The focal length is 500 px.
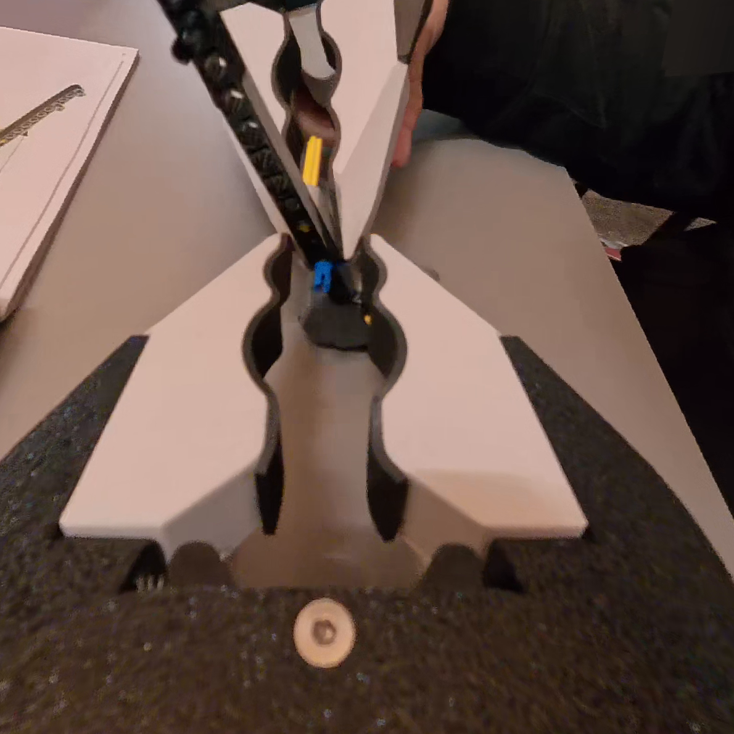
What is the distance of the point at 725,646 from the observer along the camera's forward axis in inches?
2.42

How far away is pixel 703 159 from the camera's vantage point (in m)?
0.302

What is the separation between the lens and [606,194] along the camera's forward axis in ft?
1.081

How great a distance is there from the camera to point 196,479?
2.79 inches

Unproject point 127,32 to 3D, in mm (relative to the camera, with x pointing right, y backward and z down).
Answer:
(-152, -273, -214)

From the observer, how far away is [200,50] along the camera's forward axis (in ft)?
0.269

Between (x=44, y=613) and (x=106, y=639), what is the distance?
1.1cm

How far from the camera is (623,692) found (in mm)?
54

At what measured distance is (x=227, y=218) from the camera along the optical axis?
0.223 m

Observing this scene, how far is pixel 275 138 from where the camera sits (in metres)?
0.107

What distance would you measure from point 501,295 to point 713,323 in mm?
119

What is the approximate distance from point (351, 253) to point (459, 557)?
0.100 metres

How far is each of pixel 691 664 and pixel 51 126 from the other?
0.292 meters

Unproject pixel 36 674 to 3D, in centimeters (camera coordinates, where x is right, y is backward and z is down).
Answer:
(-3.2, -5.0, 2.8)

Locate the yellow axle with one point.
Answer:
(313, 158)

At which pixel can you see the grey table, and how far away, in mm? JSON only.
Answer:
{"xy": [152, 213], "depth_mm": 213}

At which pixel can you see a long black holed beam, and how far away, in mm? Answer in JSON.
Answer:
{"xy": [184, 1], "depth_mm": 75}

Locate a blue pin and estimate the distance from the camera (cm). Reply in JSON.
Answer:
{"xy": [321, 274], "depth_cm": 14.5}
